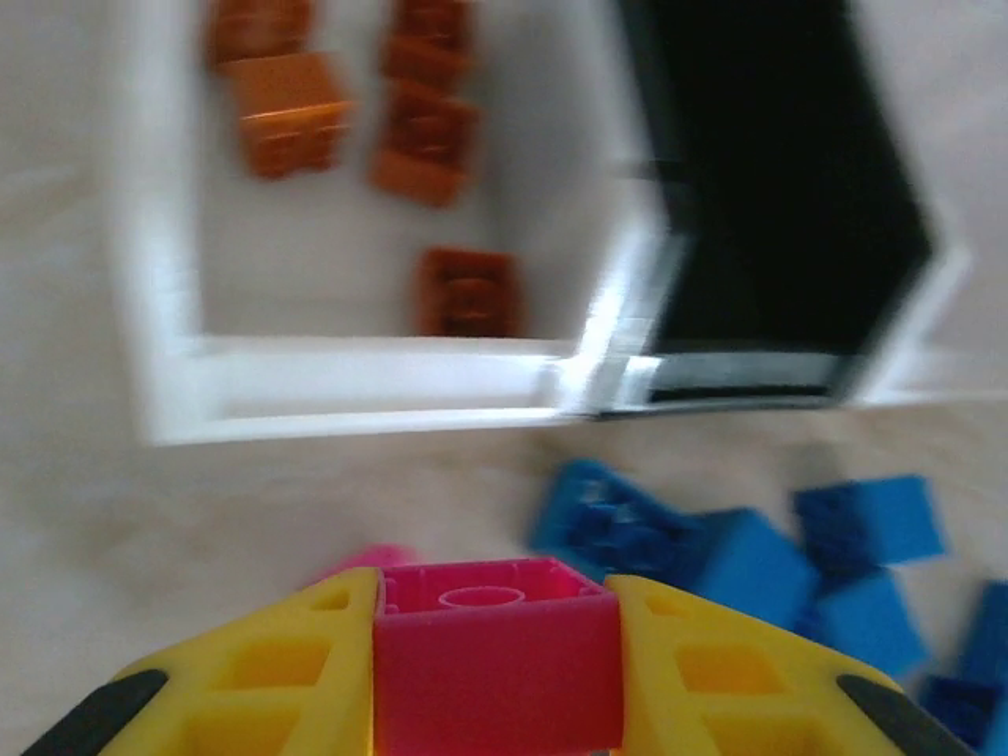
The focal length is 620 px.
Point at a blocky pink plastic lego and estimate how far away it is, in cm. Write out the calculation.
Pixel: (489, 670)
Endpoints: (374, 656), (621, 656)
Apparent size = 621 - 374 = 247 px
Actual size ~ 2.8 cm
Depth = focal length * actual size / apparent size = 620 * 2.8 / 247 = 7.0 cm
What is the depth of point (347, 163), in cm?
21.9
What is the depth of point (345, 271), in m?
0.207
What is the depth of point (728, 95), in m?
0.281
